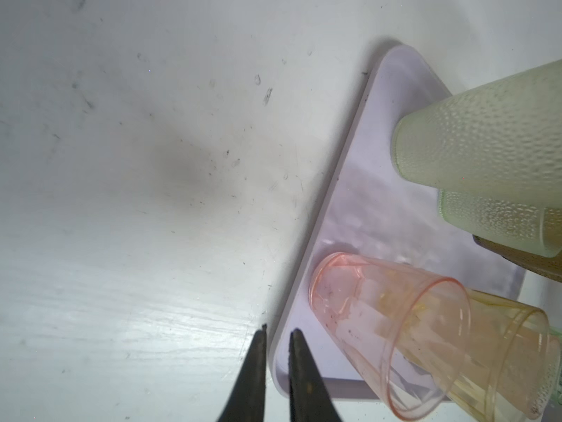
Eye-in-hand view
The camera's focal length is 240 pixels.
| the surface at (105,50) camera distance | 110 mm. |
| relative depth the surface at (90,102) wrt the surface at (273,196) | -51 mm. |
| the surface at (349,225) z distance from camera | 198 mm. |
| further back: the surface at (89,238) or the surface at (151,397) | The surface at (151,397). |
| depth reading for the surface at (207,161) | 139 mm. |
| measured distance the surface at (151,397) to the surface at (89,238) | 96 mm. |
